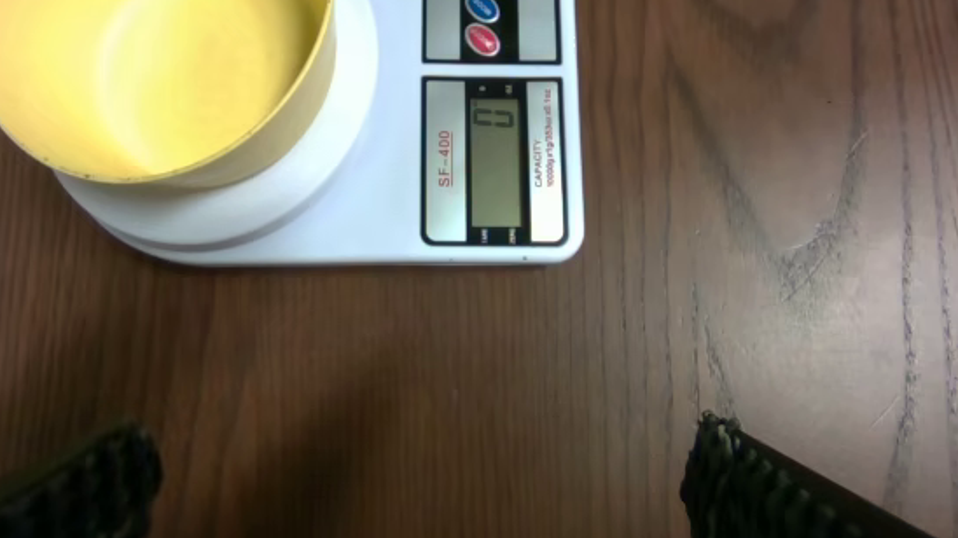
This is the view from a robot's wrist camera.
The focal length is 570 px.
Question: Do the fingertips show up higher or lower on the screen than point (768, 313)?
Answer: The fingertips are lower in the image.

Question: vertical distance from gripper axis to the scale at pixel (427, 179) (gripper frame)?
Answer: Shift 0.3 cm up to line up.

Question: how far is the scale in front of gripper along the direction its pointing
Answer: 13.8 cm.

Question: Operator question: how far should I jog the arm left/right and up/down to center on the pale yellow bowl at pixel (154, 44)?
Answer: Move 10.4 cm to the left and 5.0 cm up to align with the pale yellow bowl.

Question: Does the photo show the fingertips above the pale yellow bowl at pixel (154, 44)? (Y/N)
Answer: N.

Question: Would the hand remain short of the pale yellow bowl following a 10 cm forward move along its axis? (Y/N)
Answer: Y

